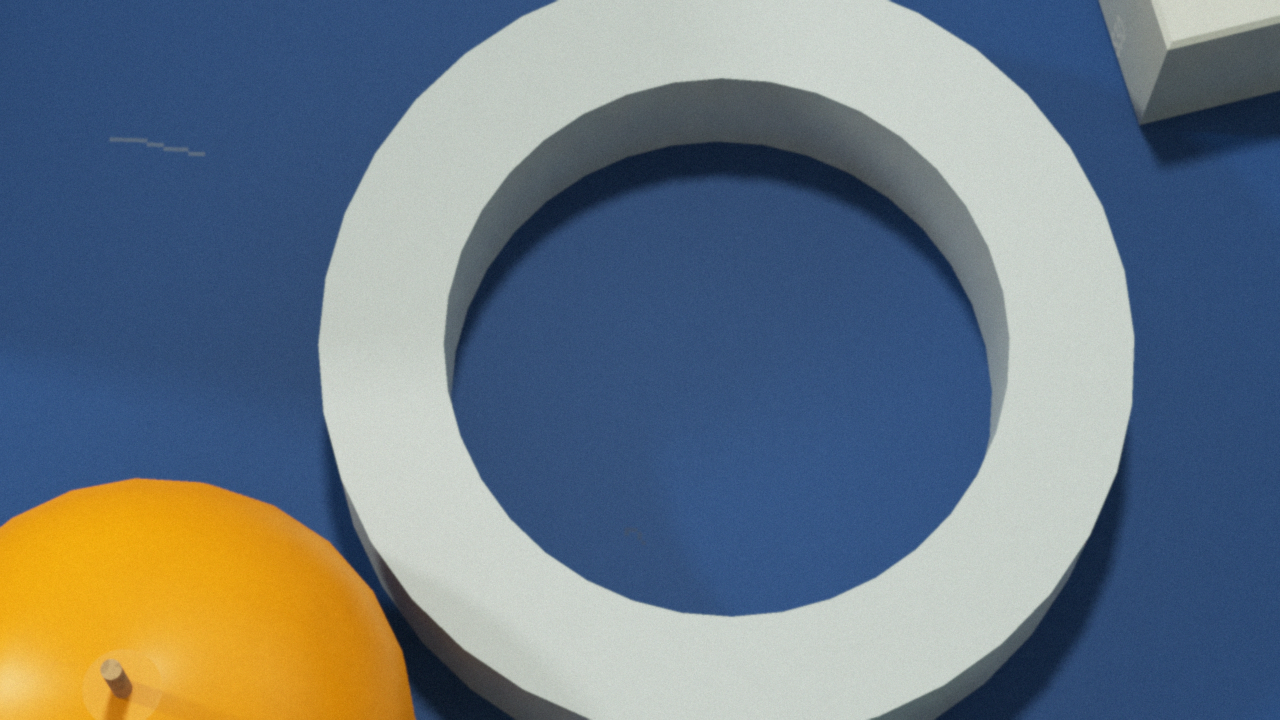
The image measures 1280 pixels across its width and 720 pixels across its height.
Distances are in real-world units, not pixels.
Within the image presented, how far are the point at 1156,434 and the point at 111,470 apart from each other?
0.15 meters

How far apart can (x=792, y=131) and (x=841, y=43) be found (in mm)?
19

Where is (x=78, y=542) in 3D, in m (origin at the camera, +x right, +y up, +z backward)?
(-0.069, -0.022, -0.441)

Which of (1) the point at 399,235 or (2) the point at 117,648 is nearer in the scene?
(2) the point at 117,648

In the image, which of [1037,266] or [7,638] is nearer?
[7,638]

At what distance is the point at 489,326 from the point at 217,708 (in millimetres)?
96

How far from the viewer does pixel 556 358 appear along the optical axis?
508 millimetres

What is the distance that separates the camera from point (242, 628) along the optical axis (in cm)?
43.5

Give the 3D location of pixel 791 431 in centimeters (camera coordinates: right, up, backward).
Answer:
(2.1, -1.0, -50.5)

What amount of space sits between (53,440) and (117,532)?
0.07 metres

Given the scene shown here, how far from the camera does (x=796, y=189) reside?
516mm

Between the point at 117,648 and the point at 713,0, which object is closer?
the point at 117,648

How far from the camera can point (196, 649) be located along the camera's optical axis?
433mm

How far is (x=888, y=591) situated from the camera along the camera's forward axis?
47.3cm

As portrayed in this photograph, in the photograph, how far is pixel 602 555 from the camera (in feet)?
1.64

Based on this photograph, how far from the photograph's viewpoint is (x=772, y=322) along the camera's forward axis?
0.51m

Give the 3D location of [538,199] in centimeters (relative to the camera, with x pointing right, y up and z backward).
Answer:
(-1.4, 2.3, -51.1)

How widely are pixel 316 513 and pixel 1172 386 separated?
0.12 meters

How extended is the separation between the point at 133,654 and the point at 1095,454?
0.13 metres

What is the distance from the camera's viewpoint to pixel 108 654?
0.43 metres

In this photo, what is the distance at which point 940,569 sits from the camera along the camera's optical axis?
1.555 ft
